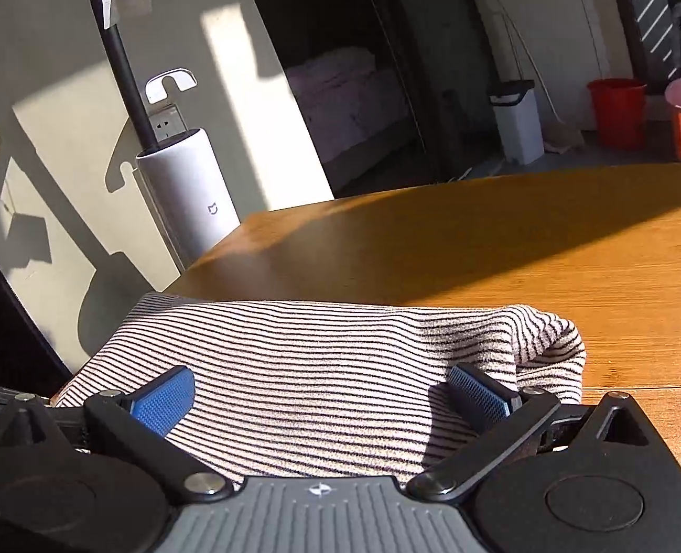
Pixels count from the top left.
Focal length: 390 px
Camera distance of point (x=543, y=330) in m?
~0.14 metres

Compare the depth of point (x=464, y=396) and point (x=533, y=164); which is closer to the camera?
point (x=464, y=396)

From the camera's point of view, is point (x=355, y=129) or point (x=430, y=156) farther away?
point (x=355, y=129)

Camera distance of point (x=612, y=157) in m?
~1.43 metres

